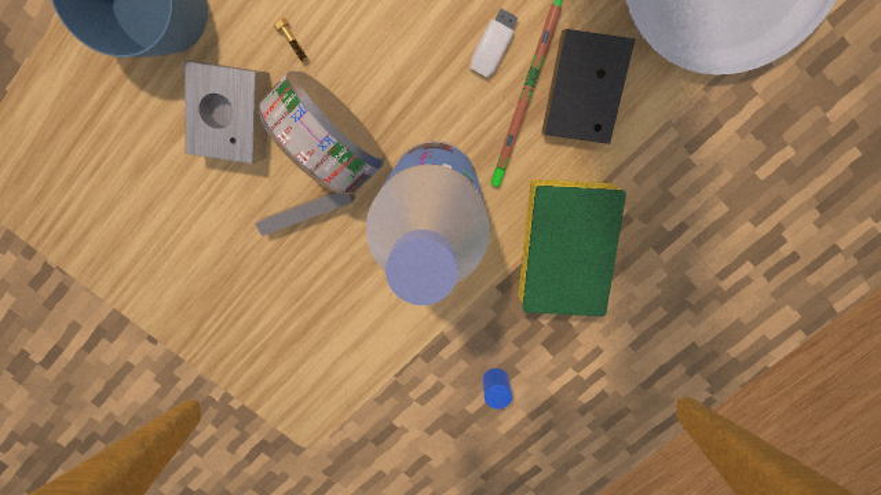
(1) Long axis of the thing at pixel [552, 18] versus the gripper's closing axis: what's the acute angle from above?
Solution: Approximately 73°.
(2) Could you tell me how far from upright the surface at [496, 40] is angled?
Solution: Approximately 90°.
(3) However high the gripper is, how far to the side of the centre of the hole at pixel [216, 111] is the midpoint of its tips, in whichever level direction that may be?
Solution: Approximately 6.5 inches.
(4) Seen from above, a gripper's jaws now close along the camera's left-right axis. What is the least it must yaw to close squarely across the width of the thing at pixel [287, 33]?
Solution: Approximately 35°.
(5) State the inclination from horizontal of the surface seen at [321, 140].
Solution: Approximately 8°.
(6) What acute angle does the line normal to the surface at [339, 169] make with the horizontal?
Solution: Approximately 54°.
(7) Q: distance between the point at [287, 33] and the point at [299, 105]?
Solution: Approximately 3.5 inches.
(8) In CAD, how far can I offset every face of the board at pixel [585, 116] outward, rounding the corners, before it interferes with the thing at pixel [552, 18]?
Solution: Approximately 0.2 inches.
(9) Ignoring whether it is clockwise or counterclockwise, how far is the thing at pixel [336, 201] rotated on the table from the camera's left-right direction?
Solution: Approximately 21°.
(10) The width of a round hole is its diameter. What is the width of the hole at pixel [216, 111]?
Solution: Approximately 1.0 inches.
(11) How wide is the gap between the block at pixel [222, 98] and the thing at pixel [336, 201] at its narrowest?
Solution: Approximately 1.6 inches.
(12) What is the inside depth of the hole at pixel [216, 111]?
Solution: Approximately 0.7 inches.
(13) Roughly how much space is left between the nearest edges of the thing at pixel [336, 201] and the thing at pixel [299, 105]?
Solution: Approximately 0.4 inches.
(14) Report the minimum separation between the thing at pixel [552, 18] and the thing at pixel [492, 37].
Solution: Approximately 0.7 inches.
